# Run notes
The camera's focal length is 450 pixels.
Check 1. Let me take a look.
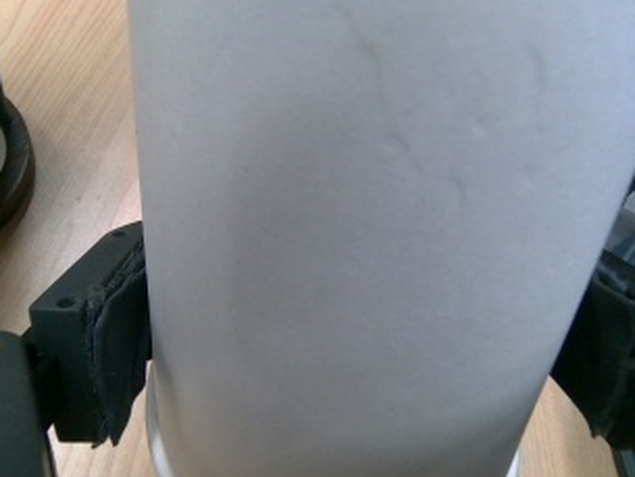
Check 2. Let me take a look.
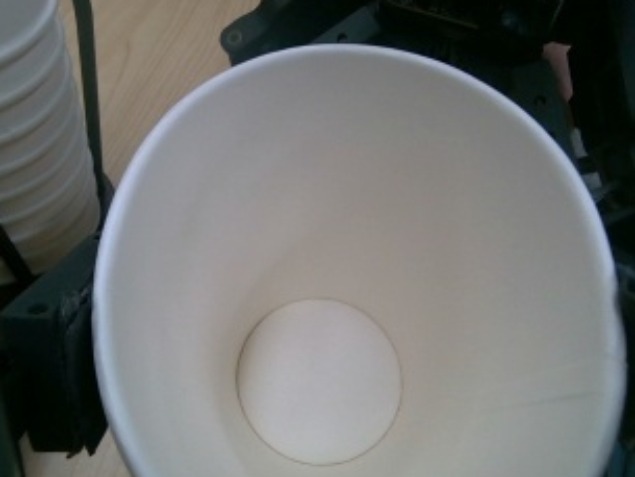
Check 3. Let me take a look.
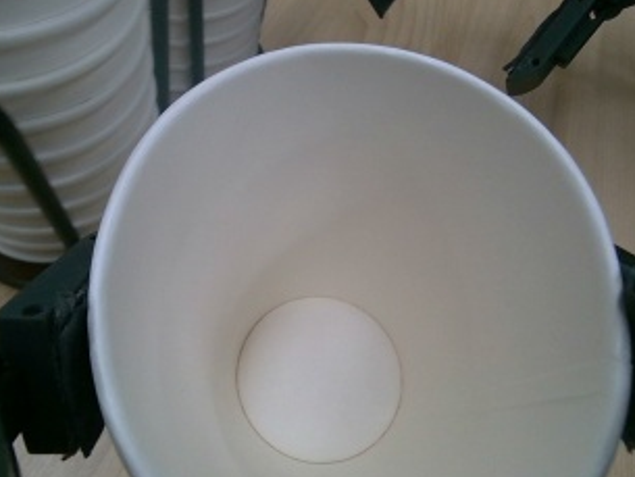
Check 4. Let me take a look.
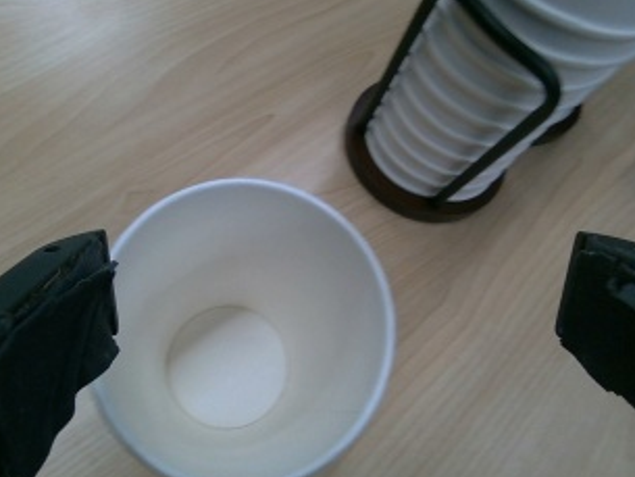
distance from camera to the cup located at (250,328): 0.23 metres
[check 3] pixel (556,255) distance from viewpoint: 0.08 metres
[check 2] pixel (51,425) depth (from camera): 0.06 metres
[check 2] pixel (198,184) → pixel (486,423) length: 0.07 metres
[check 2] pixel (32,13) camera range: 0.13 metres
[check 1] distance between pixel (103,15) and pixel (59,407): 0.27 metres
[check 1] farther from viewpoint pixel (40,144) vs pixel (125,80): Pixel (125,80)
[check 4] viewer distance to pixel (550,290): 0.28 metres
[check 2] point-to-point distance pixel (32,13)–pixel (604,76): 0.17 metres
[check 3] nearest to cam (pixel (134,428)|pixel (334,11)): Pixel (134,428)
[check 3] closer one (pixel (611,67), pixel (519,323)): Pixel (519,323)
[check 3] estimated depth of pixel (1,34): 0.10 metres
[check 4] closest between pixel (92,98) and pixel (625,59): Pixel (625,59)
